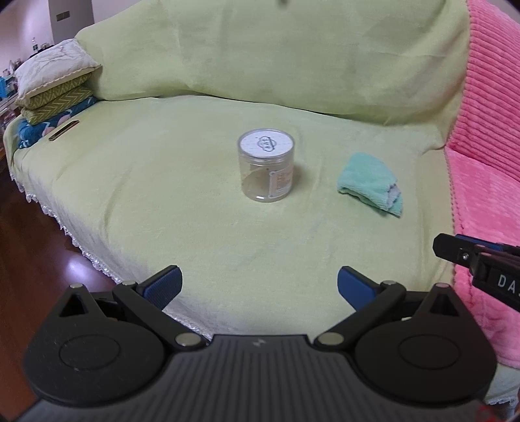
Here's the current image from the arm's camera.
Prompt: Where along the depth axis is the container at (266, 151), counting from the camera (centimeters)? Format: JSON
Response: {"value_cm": 34.1}

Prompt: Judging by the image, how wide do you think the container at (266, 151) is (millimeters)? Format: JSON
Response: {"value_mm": 82}

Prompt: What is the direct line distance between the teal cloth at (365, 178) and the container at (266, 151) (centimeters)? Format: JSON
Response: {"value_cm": 18.1}

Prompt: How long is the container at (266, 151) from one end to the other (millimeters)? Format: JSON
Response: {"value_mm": 121}

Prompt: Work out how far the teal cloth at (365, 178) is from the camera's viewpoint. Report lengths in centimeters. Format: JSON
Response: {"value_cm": 38.6}

